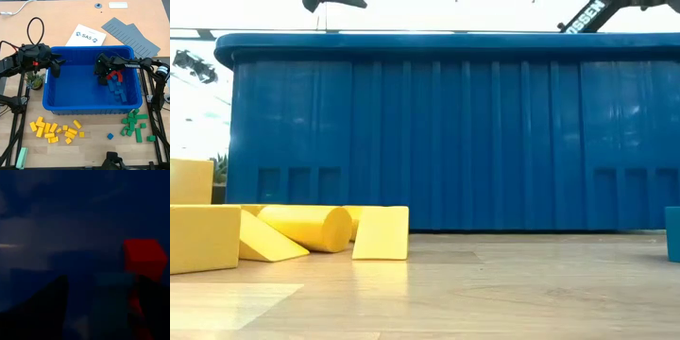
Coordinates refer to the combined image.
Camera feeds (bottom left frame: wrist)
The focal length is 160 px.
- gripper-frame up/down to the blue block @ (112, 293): 0.7cm down
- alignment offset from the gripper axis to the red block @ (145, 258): 3.3cm right / 1.2cm up
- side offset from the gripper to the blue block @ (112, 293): 0.7cm right
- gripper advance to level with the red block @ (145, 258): 1.1cm
